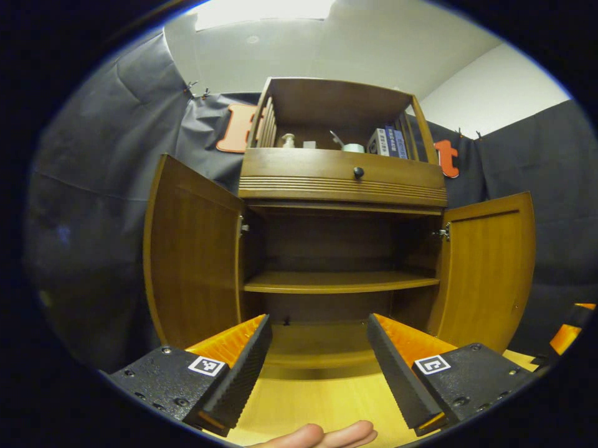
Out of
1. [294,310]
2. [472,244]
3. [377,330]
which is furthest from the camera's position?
[294,310]

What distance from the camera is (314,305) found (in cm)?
72.9

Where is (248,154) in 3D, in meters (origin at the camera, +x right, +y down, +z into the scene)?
(-0.125, -0.191, 0.445)

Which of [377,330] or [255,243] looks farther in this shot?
[255,243]

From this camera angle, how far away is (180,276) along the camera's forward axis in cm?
21.6

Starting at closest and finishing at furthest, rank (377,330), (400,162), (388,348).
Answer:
(388,348) < (377,330) < (400,162)

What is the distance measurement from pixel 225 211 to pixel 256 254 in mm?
285

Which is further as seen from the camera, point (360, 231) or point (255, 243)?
point (360, 231)

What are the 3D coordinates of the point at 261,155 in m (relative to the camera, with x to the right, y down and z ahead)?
(-0.092, -0.183, 0.444)

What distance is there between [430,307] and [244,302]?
0.52 metres

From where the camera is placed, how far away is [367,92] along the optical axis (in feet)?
1.78

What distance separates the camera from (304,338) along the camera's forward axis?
1.880 feet

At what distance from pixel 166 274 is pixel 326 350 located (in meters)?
0.51

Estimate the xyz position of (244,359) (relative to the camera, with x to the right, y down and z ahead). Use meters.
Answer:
(-0.030, 0.078, 0.078)

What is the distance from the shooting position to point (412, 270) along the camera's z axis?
58.1 cm

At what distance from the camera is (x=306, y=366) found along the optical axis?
378mm

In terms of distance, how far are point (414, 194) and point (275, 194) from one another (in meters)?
0.33

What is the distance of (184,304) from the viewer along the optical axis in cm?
21.0

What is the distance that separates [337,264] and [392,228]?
277mm

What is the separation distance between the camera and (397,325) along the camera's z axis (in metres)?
0.11

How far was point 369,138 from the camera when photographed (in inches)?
30.94

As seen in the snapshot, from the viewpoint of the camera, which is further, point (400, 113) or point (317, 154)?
point (400, 113)

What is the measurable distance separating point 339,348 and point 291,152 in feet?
2.08
